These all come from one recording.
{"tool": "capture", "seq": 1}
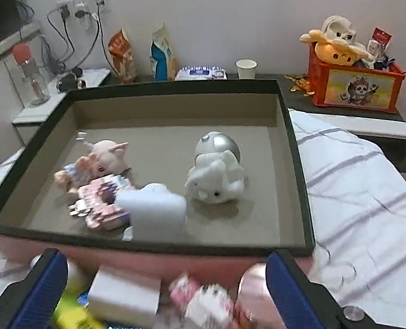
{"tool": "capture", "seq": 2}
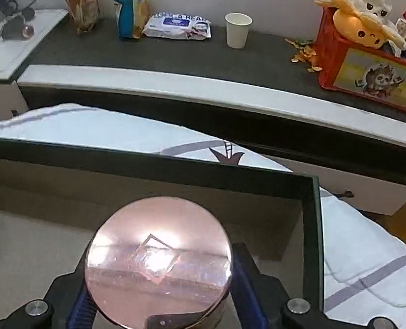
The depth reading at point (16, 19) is 790 mm.
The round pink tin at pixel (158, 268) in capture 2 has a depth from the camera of 86 mm.
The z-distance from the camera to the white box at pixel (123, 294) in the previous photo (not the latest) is 193 mm.
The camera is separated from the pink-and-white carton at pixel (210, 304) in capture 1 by 179 mm.
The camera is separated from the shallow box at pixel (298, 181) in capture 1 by 243 mm.
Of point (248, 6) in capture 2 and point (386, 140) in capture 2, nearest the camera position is point (386, 140) in capture 2.
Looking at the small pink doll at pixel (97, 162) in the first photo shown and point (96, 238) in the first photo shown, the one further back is the small pink doll at pixel (97, 162) in the first photo shown.
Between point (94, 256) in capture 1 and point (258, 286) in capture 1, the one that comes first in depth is point (258, 286) in capture 1.
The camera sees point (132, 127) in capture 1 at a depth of 393 mm.
